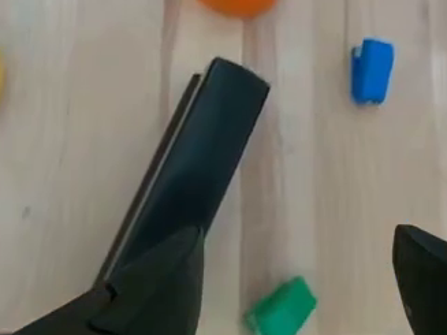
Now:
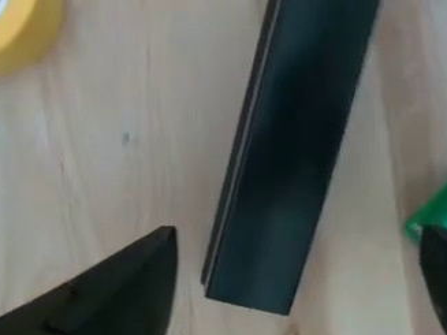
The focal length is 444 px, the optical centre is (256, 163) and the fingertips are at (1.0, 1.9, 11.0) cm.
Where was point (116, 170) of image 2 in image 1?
[10, 238]
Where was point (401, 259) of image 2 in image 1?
out of view
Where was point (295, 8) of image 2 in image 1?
[186, 140]
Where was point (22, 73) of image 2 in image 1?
out of view
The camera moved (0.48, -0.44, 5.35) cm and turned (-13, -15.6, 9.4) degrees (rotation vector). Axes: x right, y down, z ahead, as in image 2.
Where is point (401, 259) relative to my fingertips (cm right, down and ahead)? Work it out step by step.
In image 1: out of view, so can't triangulate
Depth ≈ 18.9 cm
Right of the camera = (x - centre x) × depth / focal length = (401 - 256) × 18.9 / 444 = 6.2 cm
Down from the camera = (y - centre y) × depth / focal length = (259 - 163) × 18.9 / 444 = 4.1 cm
Offset = (right, down, depth) - fingertips = (6.2, 4.1, 18.9) - (1.0, 1.9, 11.0) = (5.2, 2.2, 7.9) cm
If I closed now, would that point be between the fingertips? no
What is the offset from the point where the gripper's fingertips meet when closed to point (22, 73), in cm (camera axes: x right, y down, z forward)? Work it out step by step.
In image 1: out of view, so can't triangulate
Depth ≈ 17.9 cm
Right of the camera = (x - centre x) × depth / focal length = (22 - 256) × 17.9 / 444 = -9.4 cm
Down from the camera = (y - centre y) × depth / focal length = (73 - 163) × 17.9 / 444 = -3.6 cm
Offset = (right, down, depth) - fingertips = (-9.4, -3.6, 17.9) - (1.0, 1.9, 11.0) = (-10.4, -5.5, 6.9) cm
If I closed now, would that point be between the fingertips? no
